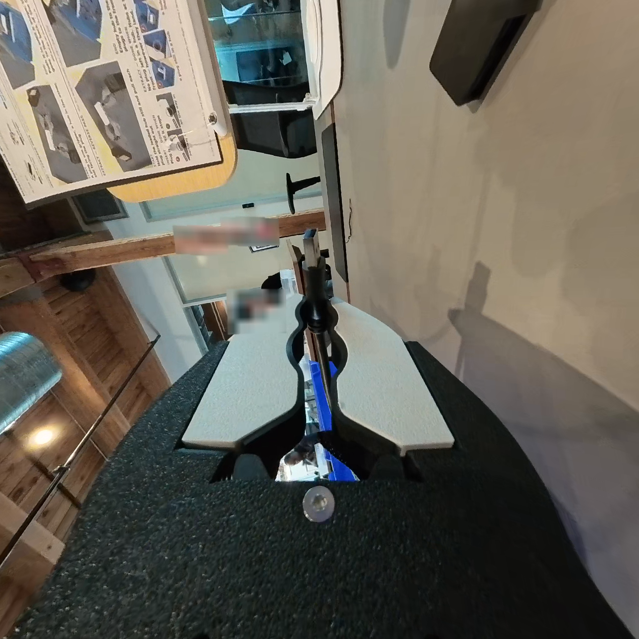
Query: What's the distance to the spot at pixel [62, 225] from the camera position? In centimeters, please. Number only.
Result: 324.7
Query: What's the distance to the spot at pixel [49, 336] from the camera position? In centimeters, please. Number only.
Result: 255.6
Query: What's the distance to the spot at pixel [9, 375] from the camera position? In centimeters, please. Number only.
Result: 165.8
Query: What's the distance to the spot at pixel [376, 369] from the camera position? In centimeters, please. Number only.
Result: 8.3
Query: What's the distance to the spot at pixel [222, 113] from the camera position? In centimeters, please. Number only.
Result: 36.8
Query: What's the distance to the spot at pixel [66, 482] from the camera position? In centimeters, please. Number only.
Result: 278.8
